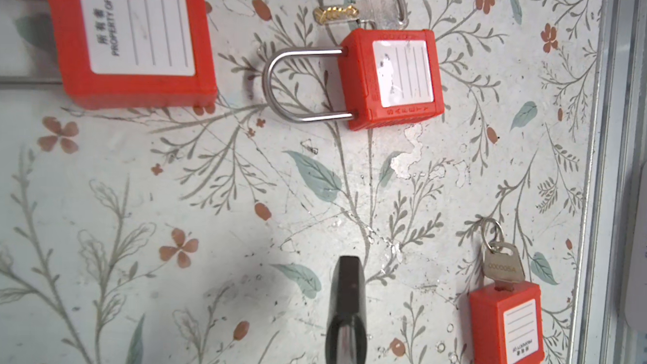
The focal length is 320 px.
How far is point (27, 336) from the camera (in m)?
0.11
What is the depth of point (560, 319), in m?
0.24
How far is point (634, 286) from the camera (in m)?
0.26
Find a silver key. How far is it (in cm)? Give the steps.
Location: (503, 268)
Edge pixels: (483, 271), (520, 260)
Size in the image = sqrt((520 - 483)^2 + (271 - 260)^2) = 39 px
Actual size ≈ 2.2 cm
Depth = focal length * actual size / size in the image = 320 * 2.2 / 39 = 18.1 cm
